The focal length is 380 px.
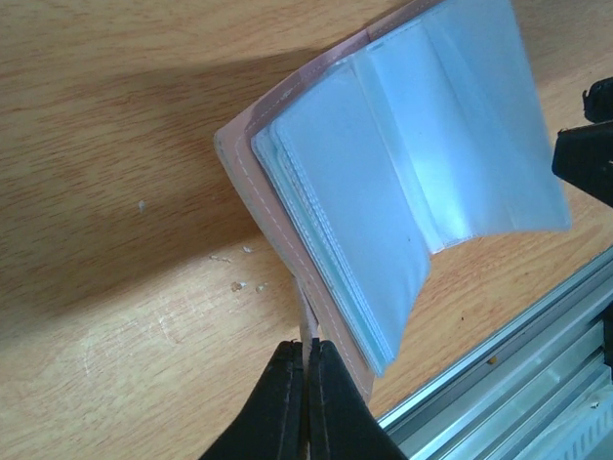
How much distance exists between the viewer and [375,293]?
0.429 ft

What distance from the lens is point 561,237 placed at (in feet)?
0.81

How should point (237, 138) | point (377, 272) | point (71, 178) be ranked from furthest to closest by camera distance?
point (377, 272), point (71, 178), point (237, 138)

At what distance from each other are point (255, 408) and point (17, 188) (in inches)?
3.77

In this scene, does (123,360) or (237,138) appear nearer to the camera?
(237,138)

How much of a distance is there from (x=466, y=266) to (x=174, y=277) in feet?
0.49

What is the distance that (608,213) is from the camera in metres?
0.27

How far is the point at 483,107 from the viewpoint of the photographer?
0.547 feet

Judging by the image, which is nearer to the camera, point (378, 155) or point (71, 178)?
point (71, 178)

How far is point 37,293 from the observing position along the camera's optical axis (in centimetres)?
11.4

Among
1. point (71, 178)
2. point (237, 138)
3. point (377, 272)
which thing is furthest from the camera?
point (377, 272)

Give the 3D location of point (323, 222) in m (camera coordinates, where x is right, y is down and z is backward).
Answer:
(0.005, -0.002, -0.110)

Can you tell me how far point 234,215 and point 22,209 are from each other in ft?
0.21

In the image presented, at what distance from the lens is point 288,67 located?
138 mm

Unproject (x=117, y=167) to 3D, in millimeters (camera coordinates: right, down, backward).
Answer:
(-59, -20, -118)

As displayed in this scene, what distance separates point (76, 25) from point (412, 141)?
0.409ft

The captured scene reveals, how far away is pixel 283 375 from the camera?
2.91 inches

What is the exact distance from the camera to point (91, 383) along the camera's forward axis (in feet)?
0.41

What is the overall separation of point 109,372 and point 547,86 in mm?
251

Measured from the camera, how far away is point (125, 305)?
0.13m

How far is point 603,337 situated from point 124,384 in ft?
1.10

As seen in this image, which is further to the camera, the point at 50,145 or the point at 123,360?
the point at 123,360

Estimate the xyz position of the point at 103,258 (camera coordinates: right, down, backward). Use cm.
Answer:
(-6.5, 0.9, -12.1)
